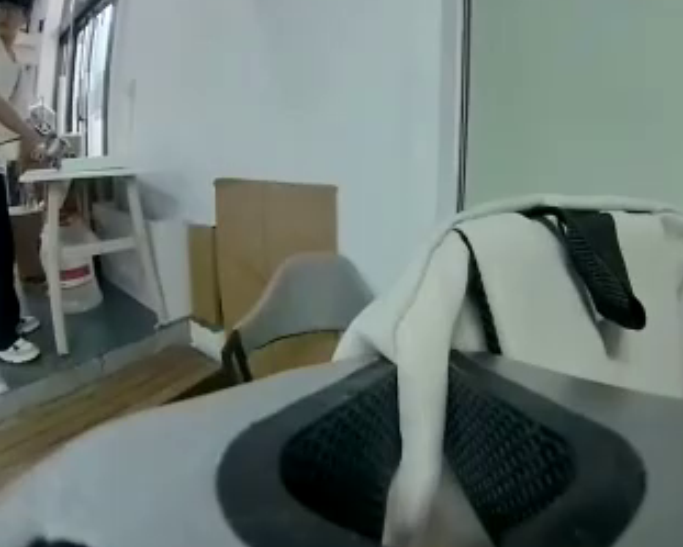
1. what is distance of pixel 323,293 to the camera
1146 mm
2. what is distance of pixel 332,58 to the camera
963 mm
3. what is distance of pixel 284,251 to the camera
1290 mm
